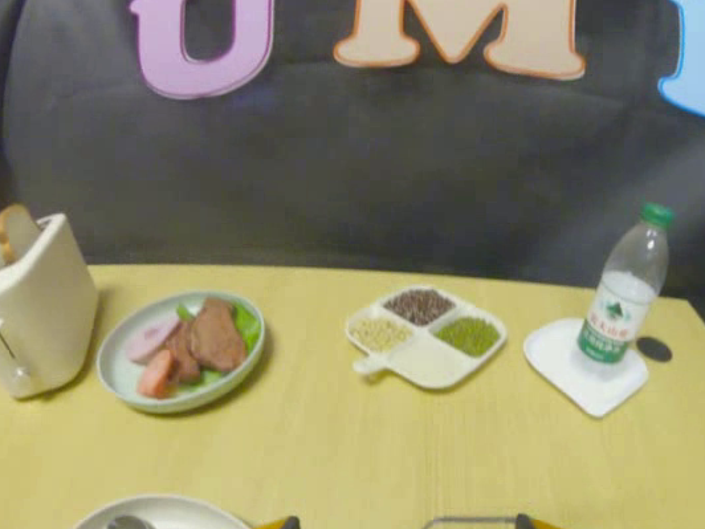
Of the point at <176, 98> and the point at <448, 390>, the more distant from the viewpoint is the point at <176, 98>.
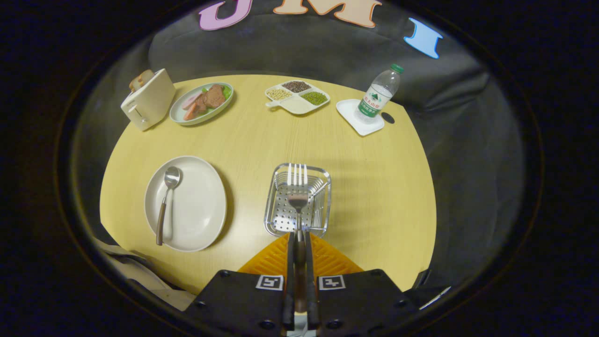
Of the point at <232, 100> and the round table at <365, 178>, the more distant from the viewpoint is the point at <232, 100>.
